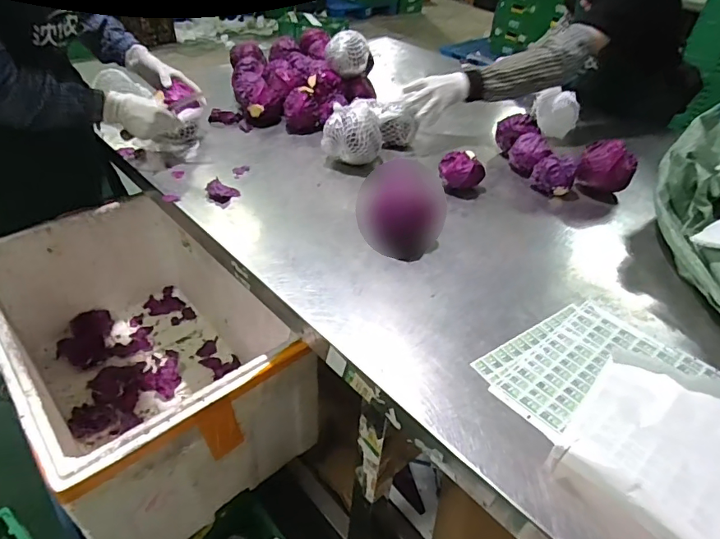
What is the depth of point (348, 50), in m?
1.190
